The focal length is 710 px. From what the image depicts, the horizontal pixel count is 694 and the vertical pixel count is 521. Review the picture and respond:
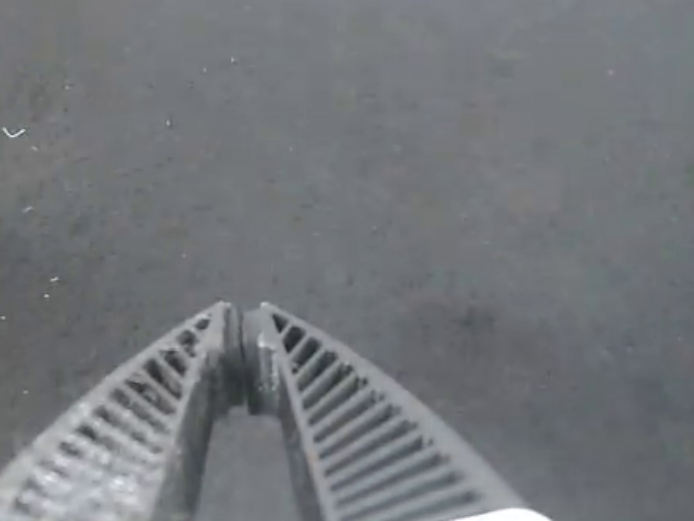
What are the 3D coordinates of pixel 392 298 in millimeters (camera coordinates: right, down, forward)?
(13, 11, 210)

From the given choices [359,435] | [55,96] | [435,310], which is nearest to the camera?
[359,435]

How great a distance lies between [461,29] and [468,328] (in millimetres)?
130

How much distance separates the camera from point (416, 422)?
4.04 inches

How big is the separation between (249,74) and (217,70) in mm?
13

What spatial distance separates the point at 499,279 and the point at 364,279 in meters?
0.040

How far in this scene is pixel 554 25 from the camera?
27.0 cm

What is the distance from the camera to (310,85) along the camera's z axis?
0.262m

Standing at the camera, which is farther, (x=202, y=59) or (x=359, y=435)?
(x=202, y=59)

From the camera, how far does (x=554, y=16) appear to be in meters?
0.273

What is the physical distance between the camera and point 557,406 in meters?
0.189

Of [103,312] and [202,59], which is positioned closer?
[103,312]

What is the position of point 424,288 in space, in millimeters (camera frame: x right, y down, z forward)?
(23, 8, 211)

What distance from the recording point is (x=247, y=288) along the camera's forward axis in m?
0.215

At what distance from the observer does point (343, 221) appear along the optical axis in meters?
0.227

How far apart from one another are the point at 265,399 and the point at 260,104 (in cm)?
15.5

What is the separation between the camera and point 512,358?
19.8cm

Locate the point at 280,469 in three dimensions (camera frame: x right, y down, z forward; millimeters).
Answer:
(-17, 55, 187)

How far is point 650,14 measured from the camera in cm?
27.0

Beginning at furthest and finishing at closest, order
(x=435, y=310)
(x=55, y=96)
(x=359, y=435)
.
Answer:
(x=55, y=96), (x=435, y=310), (x=359, y=435)

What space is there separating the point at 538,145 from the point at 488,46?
0.052 metres

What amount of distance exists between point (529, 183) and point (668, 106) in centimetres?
5.9
